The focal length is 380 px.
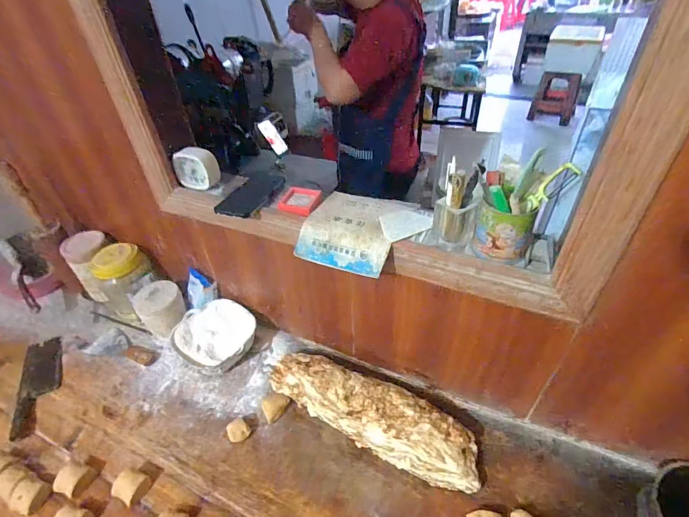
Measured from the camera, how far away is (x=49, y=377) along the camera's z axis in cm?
94.9

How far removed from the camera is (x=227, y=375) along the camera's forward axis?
938mm

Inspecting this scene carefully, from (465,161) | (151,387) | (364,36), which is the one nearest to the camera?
(151,387)

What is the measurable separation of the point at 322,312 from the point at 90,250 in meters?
0.665

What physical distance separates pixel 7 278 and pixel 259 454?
82.2 cm

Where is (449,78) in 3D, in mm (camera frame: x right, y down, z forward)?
(604, -1033, 2191)

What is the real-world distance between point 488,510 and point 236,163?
1324 mm

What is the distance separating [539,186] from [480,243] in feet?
0.391

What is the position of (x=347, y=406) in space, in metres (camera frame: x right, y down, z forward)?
(0.006, 0.304, 0.781)

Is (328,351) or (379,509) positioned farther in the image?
(328,351)

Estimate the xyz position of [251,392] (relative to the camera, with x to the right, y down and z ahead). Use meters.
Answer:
(-0.219, 0.316, 0.902)

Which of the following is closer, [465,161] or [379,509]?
[379,509]

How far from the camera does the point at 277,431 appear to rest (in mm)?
832

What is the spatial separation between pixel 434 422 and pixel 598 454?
313 millimetres

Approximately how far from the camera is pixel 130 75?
69.7 cm

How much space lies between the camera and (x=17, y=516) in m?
0.721

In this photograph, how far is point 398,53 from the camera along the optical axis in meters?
1.245

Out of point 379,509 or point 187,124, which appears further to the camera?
point 187,124

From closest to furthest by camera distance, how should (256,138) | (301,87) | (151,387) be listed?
(151,387) < (256,138) < (301,87)

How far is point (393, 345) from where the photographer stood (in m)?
0.872

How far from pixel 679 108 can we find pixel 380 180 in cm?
106.0

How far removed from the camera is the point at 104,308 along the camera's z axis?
3.568ft

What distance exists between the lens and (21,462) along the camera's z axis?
79.9 cm
